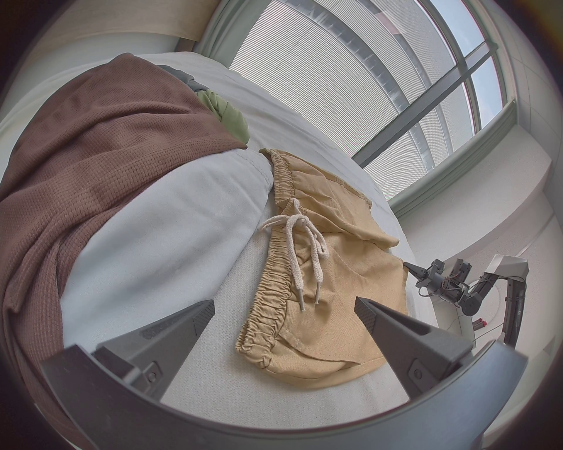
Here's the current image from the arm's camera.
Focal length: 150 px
* **Euclidean distance the surface at <159, 211> to the surface at <295, 228>:** 13 centimetres.
* **depth to the surface at <354, 120>:** 106 centimetres.
* **measured distance the surface at <354, 120> to the surface at <262, 170>:** 137 centimetres.
* **sensor-to-surface at <229, 162> distance:** 15 centimetres.
